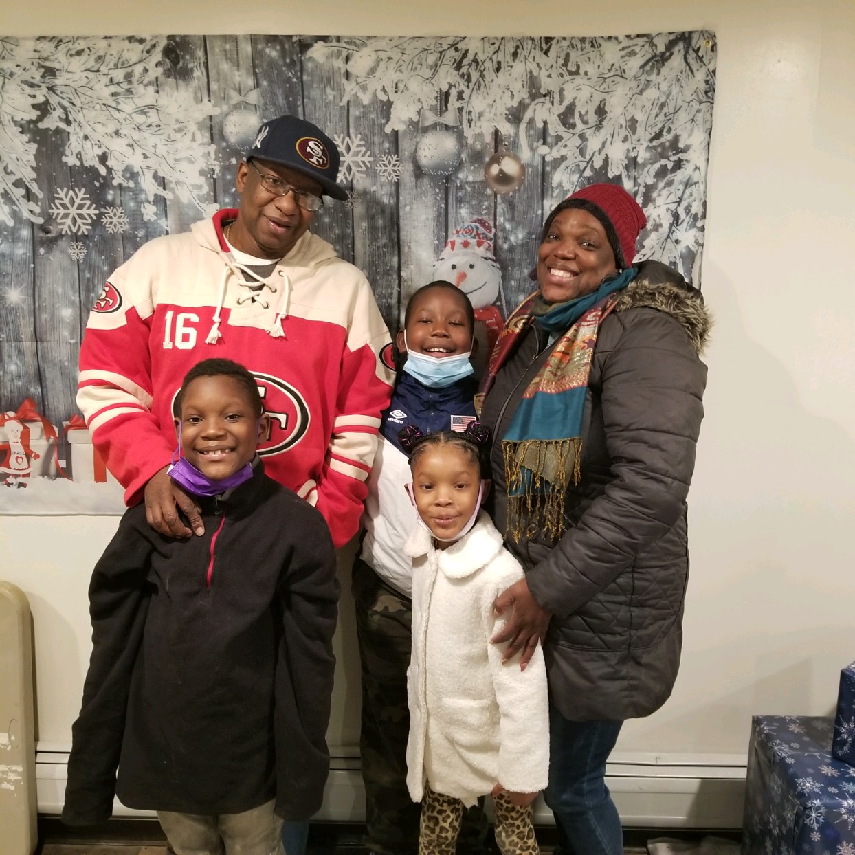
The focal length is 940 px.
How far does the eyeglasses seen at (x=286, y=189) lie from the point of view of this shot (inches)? 64.1 inches
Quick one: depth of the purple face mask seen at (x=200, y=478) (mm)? 1471 millimeters
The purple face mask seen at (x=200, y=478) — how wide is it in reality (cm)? 15.0 centimeters
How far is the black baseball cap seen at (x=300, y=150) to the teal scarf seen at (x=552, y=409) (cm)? 62.6 centimeters
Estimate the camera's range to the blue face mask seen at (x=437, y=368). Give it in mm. 1709 millimeters
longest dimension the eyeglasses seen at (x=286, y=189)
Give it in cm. 15.0 centimeters
